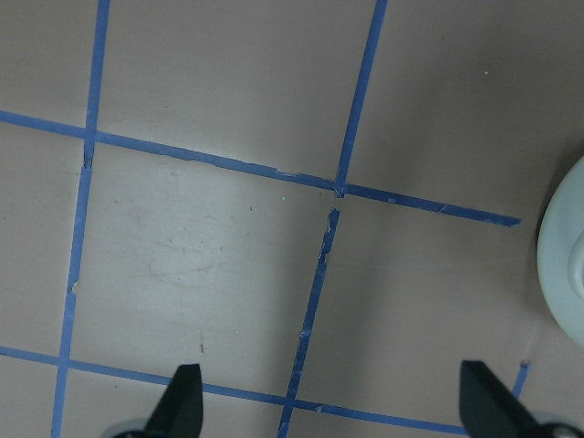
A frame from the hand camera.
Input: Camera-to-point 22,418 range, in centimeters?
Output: Close to 45.0 cm.
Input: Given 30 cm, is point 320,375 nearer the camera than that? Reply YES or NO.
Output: NO
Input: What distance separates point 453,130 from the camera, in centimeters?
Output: Around 39.7 cm.
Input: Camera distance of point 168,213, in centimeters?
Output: That's 40.8 cm.
